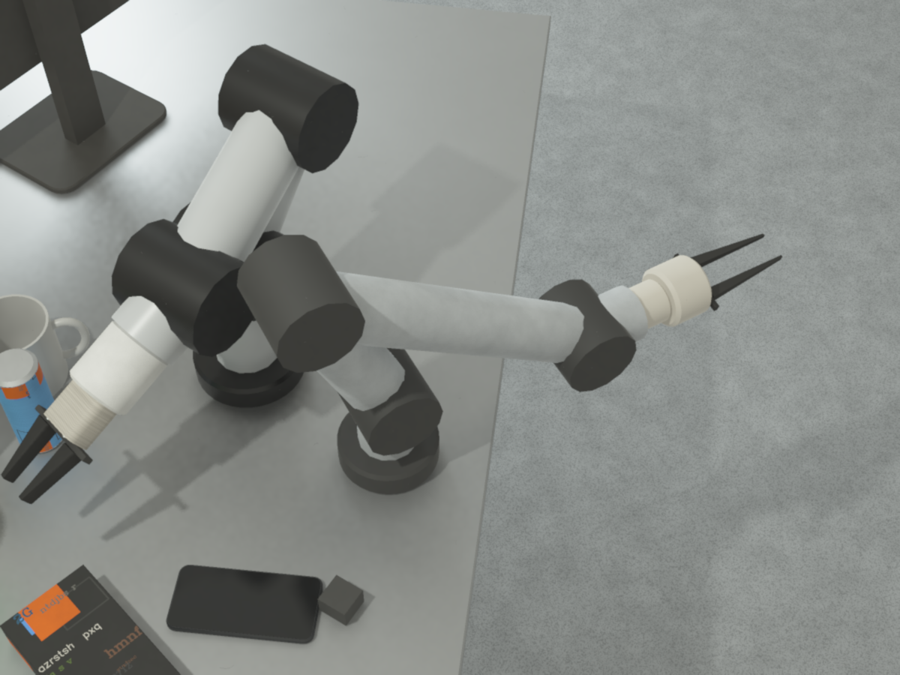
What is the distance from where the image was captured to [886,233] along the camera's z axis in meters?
2.755

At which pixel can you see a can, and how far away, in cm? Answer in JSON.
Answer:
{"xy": [24, 392], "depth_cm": 131.6}

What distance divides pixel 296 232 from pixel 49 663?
659 mm

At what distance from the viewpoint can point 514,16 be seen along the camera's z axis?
76.18 inches

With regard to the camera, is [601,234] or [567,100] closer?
[601,234]

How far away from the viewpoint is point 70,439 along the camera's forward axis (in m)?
1.189

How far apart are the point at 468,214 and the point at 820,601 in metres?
1.040

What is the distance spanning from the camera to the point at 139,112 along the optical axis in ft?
5.791

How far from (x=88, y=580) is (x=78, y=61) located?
0.744 meters

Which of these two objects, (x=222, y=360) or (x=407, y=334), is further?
(x=222, y=360)

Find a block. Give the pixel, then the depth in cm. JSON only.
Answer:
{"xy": [340, 600], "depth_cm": 126.4}

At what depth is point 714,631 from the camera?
2.139 metres

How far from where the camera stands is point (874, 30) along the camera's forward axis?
3226 millimetres

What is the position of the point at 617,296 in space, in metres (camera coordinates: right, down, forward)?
(0.192, -0.047, 1.399)

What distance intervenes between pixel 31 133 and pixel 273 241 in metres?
0.764

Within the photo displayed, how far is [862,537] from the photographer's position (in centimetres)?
226.1

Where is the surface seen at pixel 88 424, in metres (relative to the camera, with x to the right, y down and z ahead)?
(-0.353, 0.085, 1.193)

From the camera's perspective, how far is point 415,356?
150.0 cm

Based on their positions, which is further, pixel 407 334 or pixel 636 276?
pixel 636 276
